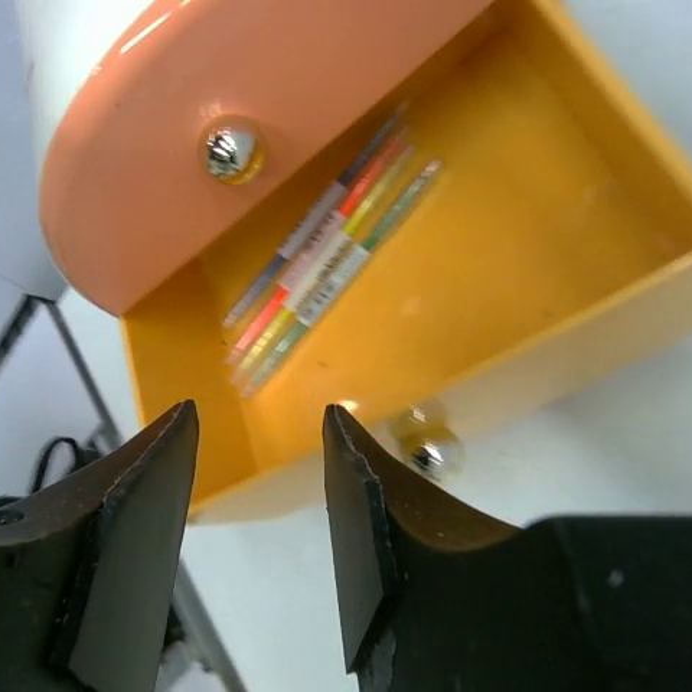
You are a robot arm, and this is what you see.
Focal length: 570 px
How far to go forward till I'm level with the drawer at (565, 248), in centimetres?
9.6cm
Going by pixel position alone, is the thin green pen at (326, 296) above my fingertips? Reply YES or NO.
YES
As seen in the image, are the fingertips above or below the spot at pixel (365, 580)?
above
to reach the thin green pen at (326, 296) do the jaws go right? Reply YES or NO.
YES
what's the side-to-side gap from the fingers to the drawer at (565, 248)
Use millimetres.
120mm right
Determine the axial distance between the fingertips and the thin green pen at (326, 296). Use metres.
0.124m
